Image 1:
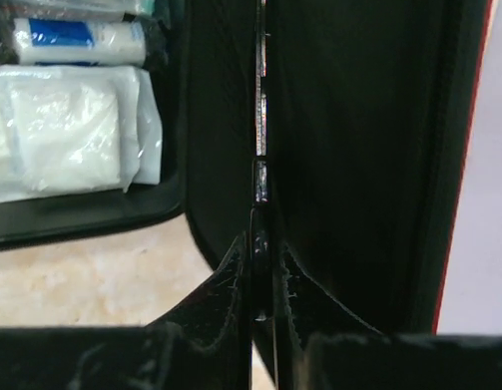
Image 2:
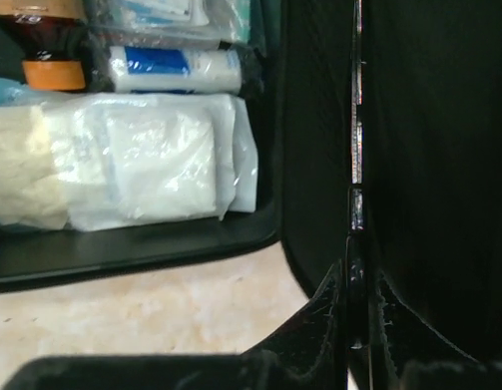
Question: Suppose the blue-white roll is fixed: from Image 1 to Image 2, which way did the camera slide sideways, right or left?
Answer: left

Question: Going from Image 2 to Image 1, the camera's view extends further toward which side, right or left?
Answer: right

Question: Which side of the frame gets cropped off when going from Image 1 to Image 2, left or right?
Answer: right

